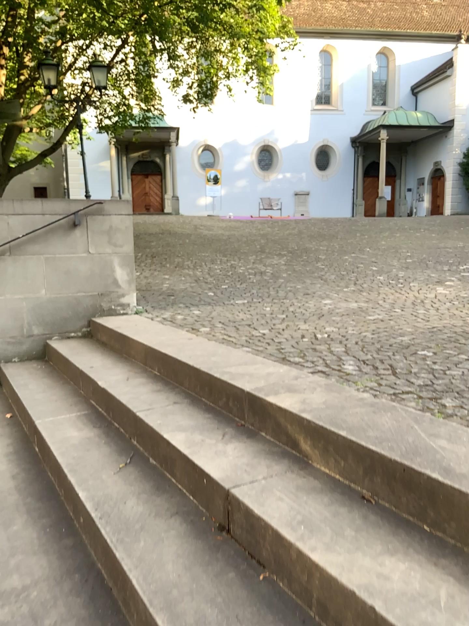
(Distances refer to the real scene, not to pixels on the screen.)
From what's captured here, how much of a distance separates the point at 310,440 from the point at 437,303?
260 cm

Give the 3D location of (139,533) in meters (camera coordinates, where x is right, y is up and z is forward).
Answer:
(-0.29, -0.69, 1.60)

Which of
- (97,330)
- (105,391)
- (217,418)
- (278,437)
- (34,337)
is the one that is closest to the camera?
(278,437)

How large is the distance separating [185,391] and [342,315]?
1.55 meters

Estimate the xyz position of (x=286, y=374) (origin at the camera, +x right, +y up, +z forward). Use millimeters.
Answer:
(218, -283, 2184)

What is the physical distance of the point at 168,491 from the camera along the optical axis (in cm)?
184

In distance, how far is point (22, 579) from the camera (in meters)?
1.60

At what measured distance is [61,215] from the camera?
158 inches

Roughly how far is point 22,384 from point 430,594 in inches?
108

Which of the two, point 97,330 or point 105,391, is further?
point 97,330

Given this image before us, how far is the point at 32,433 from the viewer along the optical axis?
283cm

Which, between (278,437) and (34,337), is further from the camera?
(34,337)

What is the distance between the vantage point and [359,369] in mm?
2391

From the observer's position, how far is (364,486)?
152cm

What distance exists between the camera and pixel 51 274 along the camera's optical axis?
13.2ft

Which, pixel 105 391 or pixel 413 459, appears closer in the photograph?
pixel 413 459

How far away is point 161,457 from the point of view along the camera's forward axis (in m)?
2.04

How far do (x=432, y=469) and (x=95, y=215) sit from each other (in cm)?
341

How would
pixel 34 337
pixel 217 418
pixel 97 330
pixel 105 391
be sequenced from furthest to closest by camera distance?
1. pixel 34 337
2. pixel 97 330
3. pixel 105 391
4. pixel 217 418

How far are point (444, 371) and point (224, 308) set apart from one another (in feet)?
6.45

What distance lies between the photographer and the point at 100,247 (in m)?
4.14

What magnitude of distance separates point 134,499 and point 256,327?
181 centimetres

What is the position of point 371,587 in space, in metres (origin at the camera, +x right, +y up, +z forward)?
(0.30, -0.61, 1.13)
